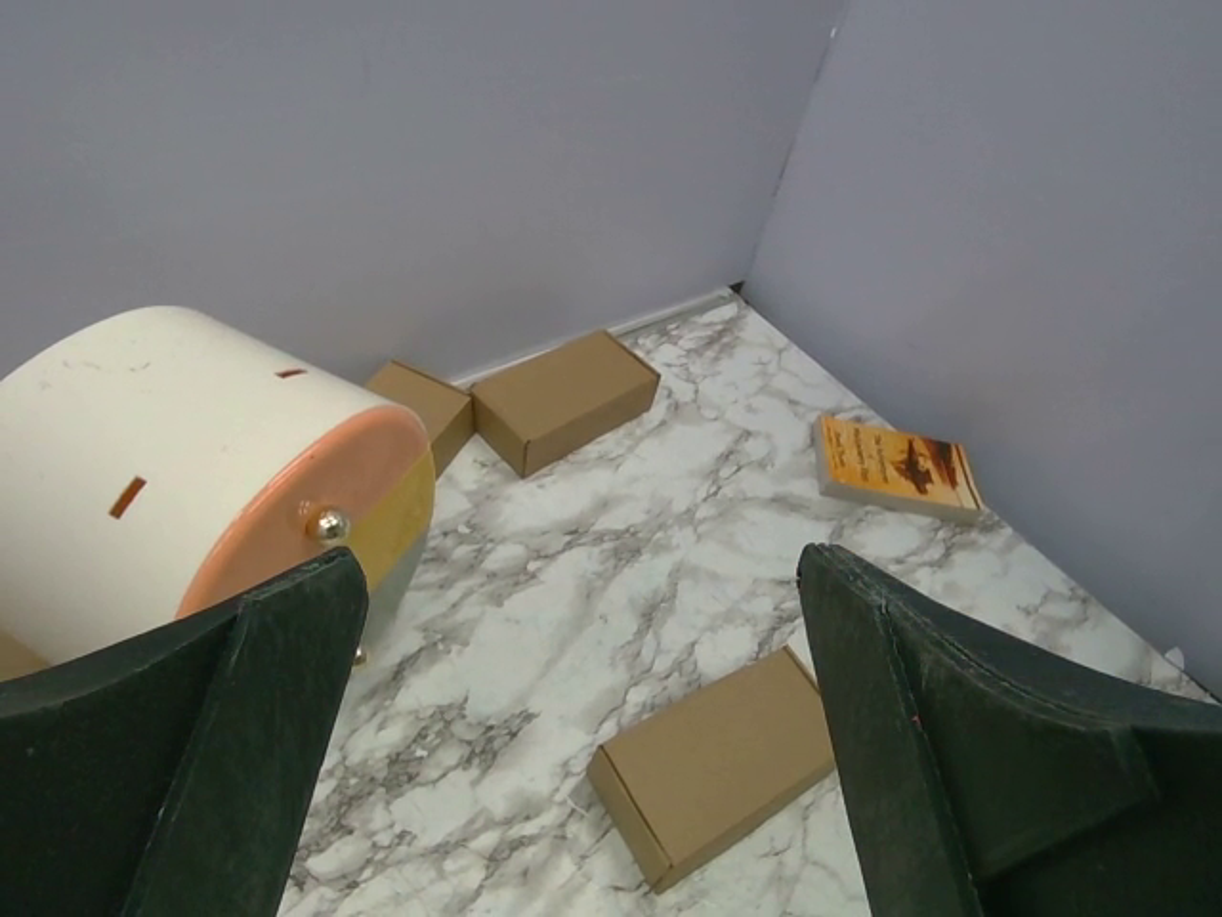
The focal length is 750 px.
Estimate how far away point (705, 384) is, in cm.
88.2
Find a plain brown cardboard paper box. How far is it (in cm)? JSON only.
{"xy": [447, 415], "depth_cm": 70.3}
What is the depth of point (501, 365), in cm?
84.3
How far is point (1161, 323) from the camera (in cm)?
67.8
